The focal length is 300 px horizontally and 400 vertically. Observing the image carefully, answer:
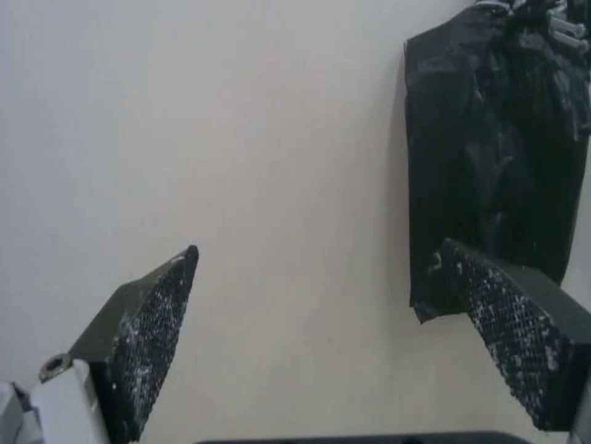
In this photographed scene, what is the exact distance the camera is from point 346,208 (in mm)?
491

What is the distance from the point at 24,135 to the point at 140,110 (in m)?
0.198

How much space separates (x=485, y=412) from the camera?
1.851 feet

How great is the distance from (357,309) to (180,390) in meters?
0.363

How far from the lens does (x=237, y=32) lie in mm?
429

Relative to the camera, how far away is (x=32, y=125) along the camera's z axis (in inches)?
18.53

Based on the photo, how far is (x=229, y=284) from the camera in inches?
20.90

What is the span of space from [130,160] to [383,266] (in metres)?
0.439

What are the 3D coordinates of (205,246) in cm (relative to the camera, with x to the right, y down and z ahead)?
(-15.5, 2.7, 51.2)

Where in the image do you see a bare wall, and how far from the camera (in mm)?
(247, 155), 472 mm

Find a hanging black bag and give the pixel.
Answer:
[492, 161]

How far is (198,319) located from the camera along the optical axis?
54.9 centimetres

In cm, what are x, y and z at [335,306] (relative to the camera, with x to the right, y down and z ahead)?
(7.0, 10.9, 53.3)

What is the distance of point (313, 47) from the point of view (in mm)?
431

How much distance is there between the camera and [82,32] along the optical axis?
1.432ft

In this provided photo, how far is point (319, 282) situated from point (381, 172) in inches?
6.85
